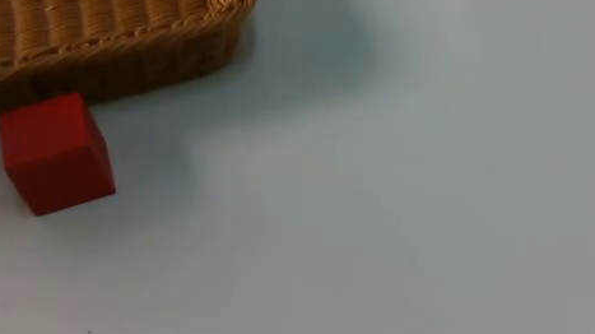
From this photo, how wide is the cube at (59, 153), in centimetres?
6.1 centimetres
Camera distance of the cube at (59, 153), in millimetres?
458 millimetres
